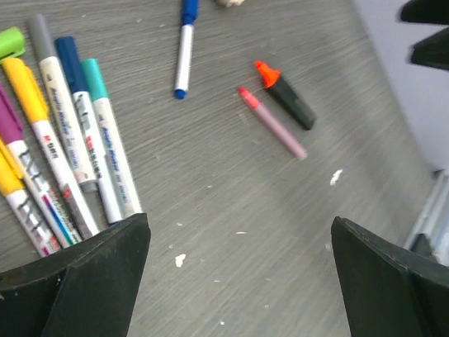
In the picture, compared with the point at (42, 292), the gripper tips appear higher.
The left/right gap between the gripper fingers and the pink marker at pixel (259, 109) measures 1.7 cm to the right.
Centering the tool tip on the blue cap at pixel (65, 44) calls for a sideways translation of 12.1 cm to the left.
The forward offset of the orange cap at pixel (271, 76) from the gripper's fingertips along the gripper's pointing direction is 22.6 cm.
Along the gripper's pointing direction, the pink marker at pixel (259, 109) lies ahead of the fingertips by 18.9 cm.
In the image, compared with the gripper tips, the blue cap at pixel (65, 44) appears higher.
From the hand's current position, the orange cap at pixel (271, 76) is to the right.
